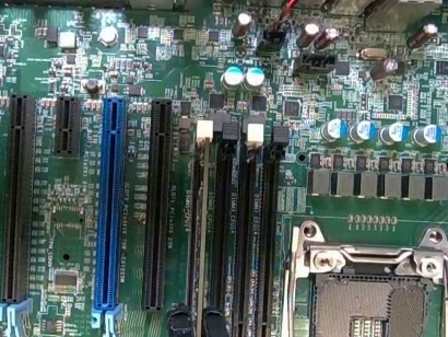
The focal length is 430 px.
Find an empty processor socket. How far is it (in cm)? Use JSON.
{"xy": [369, 318], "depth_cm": 18.9}
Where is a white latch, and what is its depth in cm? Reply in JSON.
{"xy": [204, 132], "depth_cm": 17.5}
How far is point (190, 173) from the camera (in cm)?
19.2
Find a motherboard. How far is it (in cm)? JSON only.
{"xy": [63, 298], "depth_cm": 19.3}
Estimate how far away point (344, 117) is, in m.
0.191
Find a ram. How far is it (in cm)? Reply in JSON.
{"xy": [198, 242], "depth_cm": 18.9}
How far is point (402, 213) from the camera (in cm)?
19.1
